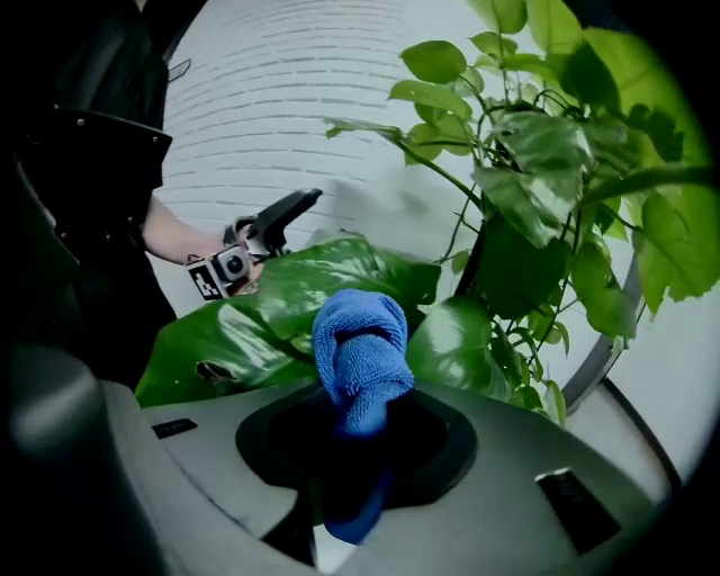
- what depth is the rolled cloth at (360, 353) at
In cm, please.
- 7.5cm.
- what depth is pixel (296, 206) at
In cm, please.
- 17.0cm.
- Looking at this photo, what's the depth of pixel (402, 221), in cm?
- 53.9cm.
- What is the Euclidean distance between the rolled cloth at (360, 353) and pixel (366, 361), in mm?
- 5mm.
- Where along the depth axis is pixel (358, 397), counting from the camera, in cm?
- 6.9cm.
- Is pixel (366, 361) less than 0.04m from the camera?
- No.
